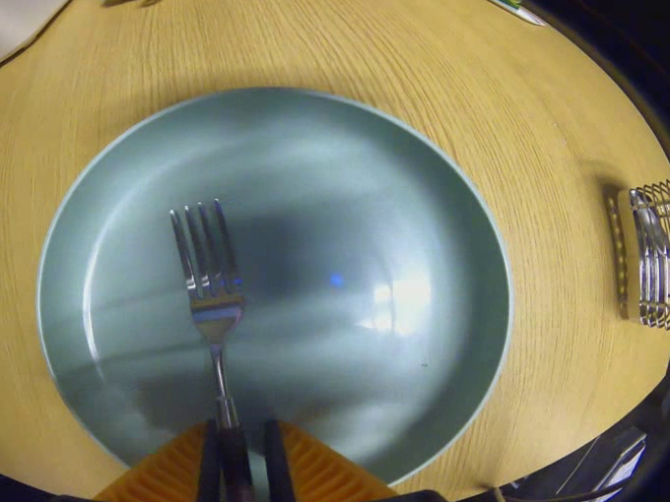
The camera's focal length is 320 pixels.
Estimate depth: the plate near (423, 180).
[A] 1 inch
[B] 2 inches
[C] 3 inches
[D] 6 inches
[D]
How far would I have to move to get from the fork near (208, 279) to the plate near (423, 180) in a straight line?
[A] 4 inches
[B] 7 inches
[A]
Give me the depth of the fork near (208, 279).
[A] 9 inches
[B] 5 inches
[B]
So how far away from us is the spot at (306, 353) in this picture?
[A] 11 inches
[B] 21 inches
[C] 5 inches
[C]
